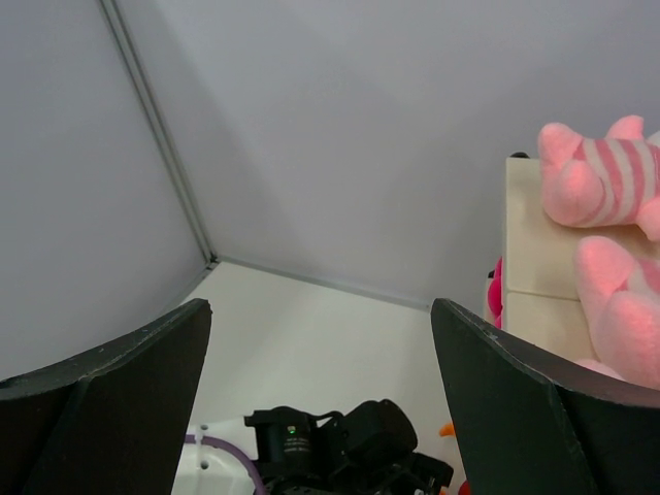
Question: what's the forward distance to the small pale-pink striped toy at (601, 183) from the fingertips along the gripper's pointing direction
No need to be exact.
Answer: Looks like 16 centimeters.

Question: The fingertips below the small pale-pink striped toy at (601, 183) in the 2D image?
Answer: Yes.

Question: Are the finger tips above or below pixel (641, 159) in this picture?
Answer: The finger tips appear below pixel (641, 159) in the picture.

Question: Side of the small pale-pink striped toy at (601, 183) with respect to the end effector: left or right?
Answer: The small pale-pink striped toy at (601, 183)? right.

